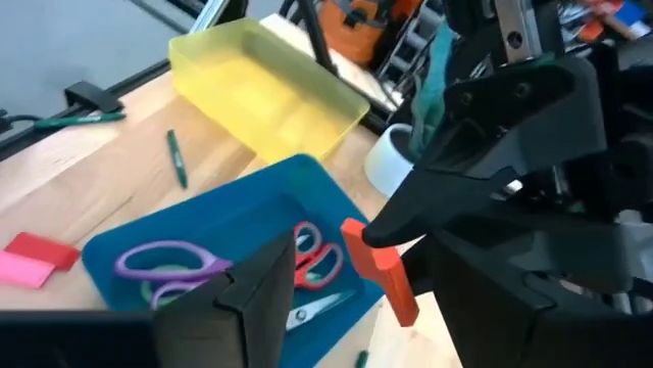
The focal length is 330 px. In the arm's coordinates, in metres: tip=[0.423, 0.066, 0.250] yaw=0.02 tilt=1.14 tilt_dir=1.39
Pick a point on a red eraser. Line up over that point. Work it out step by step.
Red eraser: pixel (380, 268)
Going straight down, the gripper lands at: (361, 242)
Offset right in the picture ≈ 0.005 m
Offset up in the picture ≈ -0.011 m
Picture right, in the arm's axes = (cos(yaw), sin(yaw)) = (cos(0.02), sin(0.02)) = (1.000, 0.020)
Picture up, in the arm's axes = (-sin(yaw), cos(yaw)) = (-0.020, 1.000)
Move = offset right × picture right + offset up × picture up = 0.005 × (1.000, 0.020) + (-0.011) × (-0.020, 1.000) = (0.005, -0.011) m
Target = tip + move = (0.423, 0.066) + (0.005, -0.011) = (0.428, 0.055) m
Length of the move = √(0.005² + (-0.011)²) = 0.012 m
Lined up already (within 0.02 m)? 0.012 < 0.02, so yes
